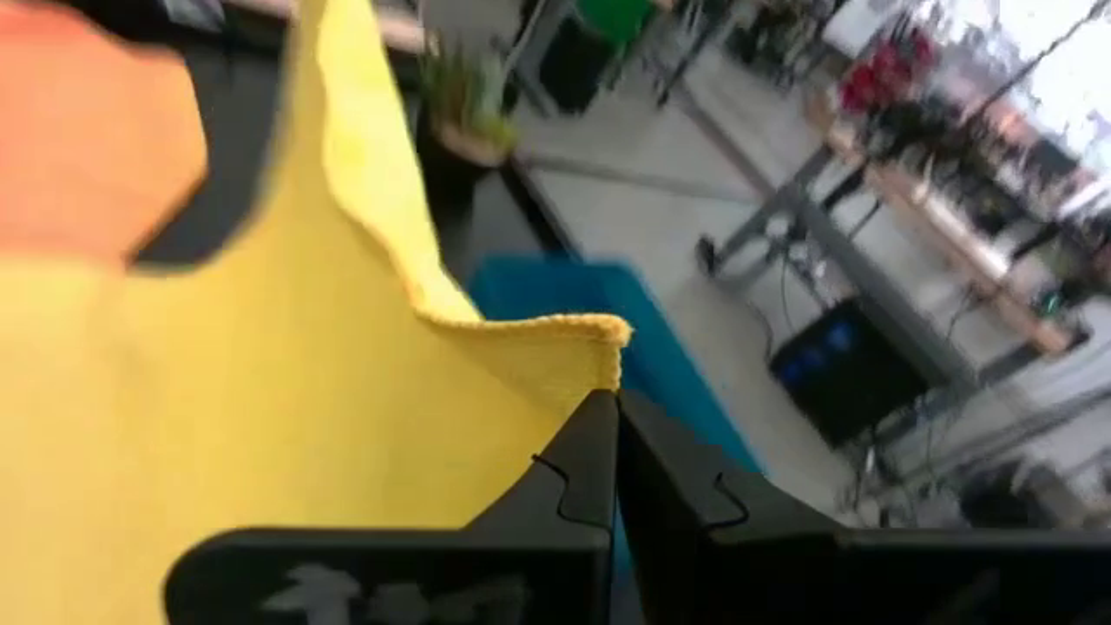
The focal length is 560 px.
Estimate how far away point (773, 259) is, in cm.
302.8
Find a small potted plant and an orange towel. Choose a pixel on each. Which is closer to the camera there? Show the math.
Small potted plant: pixel (464, 129), depth ~ 54.7 cm
Orange towel: pixel (101, 144), depth ~ 37.5 cm
Comparison: 37.5 < 54.7
Answer: orange towel
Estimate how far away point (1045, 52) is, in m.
2.86
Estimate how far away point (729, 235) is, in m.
3.23
